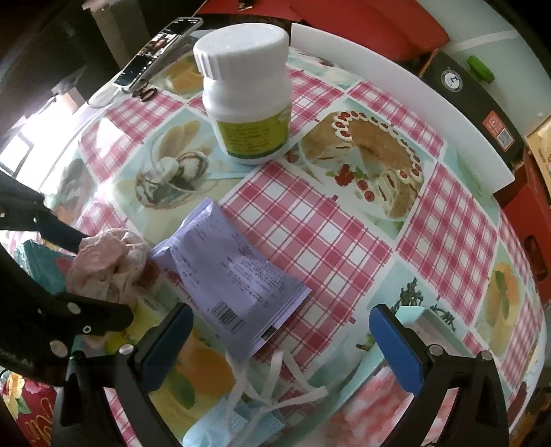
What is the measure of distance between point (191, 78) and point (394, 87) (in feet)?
0.855

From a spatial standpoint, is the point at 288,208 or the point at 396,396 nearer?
the point at 396,396

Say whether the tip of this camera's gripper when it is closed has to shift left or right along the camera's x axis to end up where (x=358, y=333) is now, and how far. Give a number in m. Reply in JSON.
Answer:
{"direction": "right", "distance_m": 0.054}

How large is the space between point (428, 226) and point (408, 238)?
0.092 ft

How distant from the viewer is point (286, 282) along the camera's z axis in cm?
12.4

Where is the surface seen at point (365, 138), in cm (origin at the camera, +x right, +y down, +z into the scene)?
(8.0, -9.6, 16.7)

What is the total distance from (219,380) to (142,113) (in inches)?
10.89

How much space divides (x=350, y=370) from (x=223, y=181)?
0.556 ft

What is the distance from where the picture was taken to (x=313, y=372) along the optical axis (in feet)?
0.404

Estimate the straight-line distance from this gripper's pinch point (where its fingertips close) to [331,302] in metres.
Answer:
0.035

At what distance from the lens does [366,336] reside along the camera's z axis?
12.9cm

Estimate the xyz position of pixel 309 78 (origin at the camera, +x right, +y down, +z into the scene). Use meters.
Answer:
(0.034, -0.185, 0.184)

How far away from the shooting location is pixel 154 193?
15.2cm

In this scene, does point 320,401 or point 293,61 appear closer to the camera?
point 320,401

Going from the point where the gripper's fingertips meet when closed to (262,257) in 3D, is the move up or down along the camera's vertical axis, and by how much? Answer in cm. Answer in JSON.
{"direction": "up", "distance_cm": 2.7}

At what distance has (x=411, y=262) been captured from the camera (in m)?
0.142

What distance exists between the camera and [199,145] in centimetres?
16.4

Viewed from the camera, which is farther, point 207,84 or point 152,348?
point 207,84

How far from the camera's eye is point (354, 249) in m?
0.144

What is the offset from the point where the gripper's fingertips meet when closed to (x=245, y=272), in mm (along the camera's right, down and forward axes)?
(-21, -18, -5)

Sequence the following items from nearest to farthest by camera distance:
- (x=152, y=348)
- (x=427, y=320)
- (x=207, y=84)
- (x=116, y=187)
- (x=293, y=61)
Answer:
(x=152, y=348) < (x=207, y=84) < (x=427, y=320) < (x=116, y=187) < (x=293, y=61)

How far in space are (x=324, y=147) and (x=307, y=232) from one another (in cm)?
7.8

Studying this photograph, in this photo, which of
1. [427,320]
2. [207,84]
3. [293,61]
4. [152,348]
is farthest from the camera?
[293,61]

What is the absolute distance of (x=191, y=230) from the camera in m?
0.125

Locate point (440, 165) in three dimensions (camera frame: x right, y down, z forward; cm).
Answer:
(16.8, -8.1, 16.3)

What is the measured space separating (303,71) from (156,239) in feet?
0.781

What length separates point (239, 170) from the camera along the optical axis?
6.26 inches
